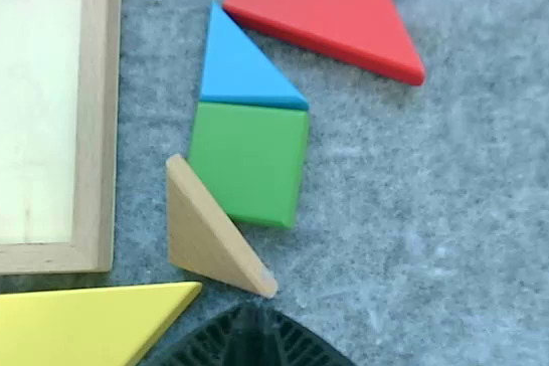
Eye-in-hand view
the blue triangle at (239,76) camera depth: 14 centimeters.
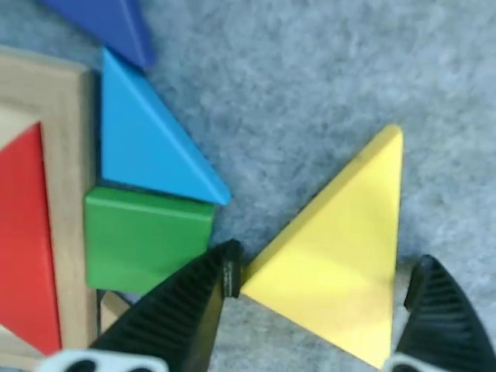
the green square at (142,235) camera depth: 10 centimeters.
